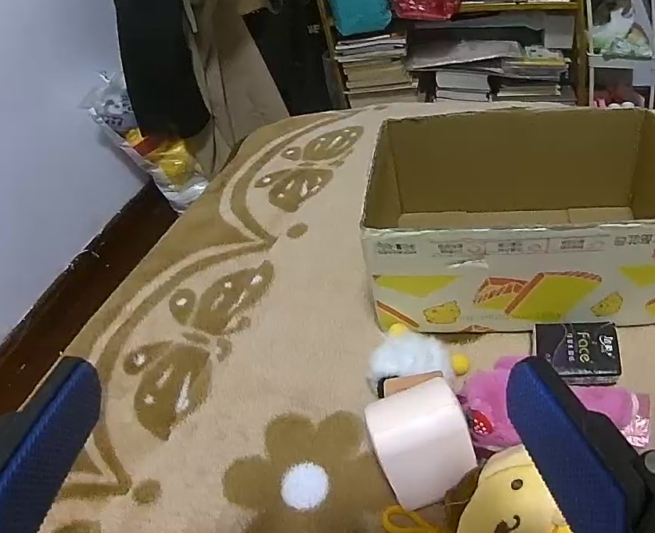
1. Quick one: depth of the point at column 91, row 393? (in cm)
9.5 cm
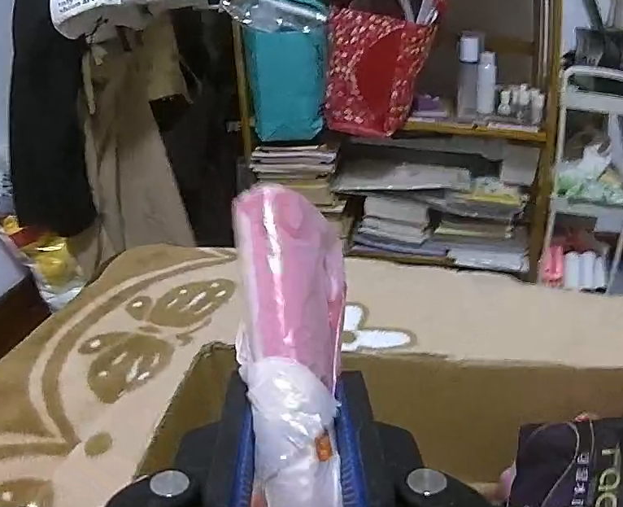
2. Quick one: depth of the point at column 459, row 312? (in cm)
46.2 cm
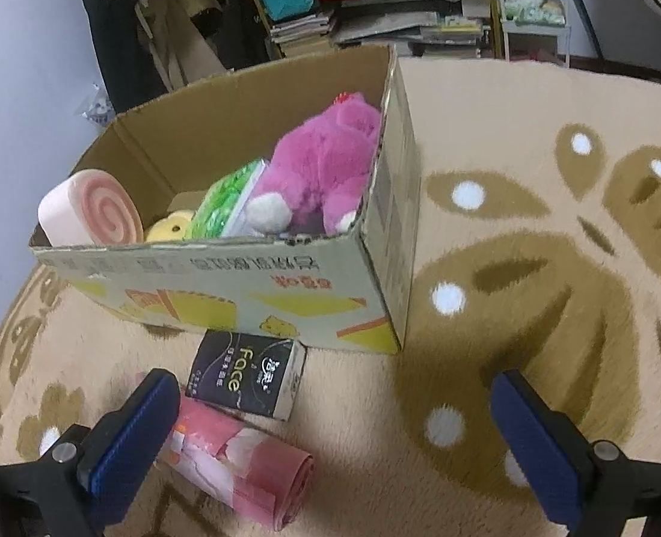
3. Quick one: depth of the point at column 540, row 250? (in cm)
20.9 cm
